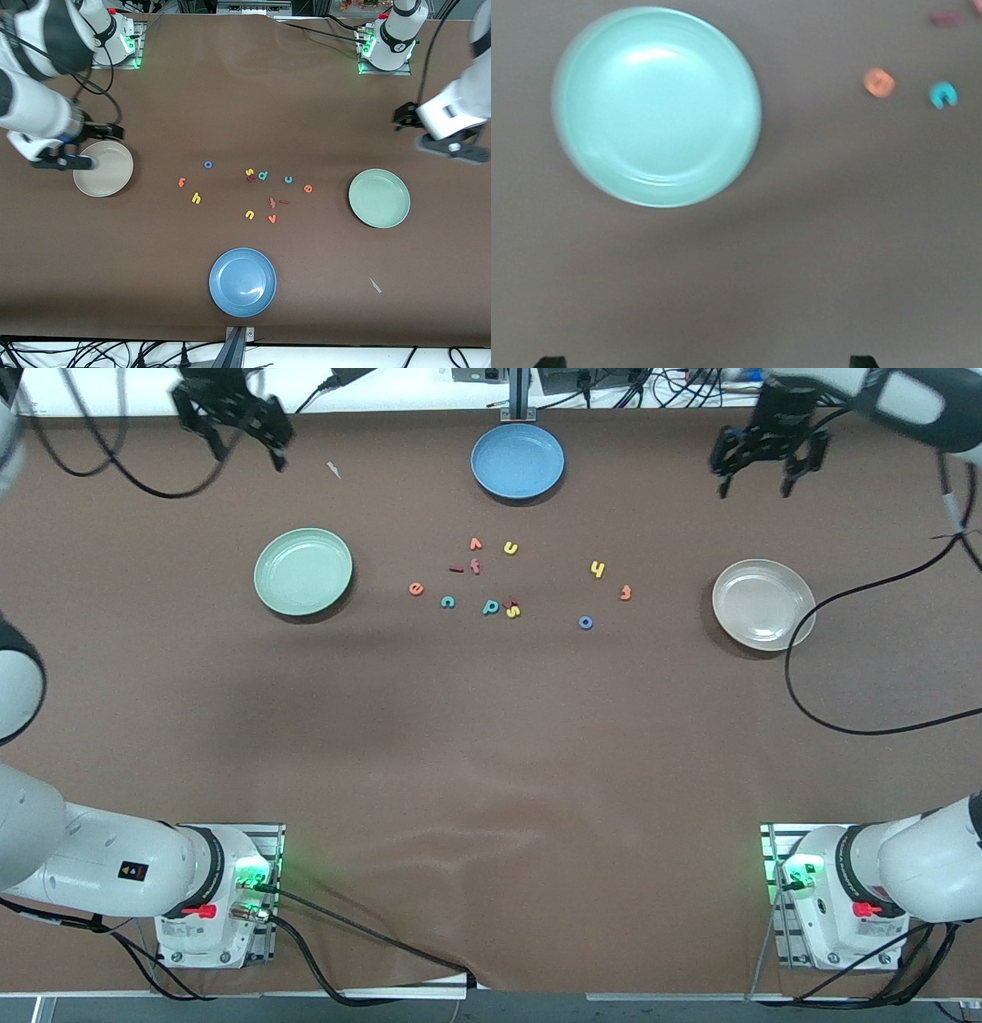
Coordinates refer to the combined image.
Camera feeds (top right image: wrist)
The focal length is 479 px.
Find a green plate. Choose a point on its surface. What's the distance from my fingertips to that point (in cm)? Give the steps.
Where the fingertips would meet: at (709, 366), depth ≈ 16.4 cm
Green plate: at (656, 107), depth ≈ 49.0 cm
Ahead = object depth − fingertip depth = 49.0 − 16.4 = 32.6 cm
Right of the fingertips ≈ -7.5 cm
Down from the fingertips ≈ -14.3 cm
Distance = √(ahead² + right² + down²) = √(32.6² + (-7.5)² + (-14.3)²) = 36.4 cm
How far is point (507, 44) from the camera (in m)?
0.470
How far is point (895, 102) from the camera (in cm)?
50.1
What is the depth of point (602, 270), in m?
0.544
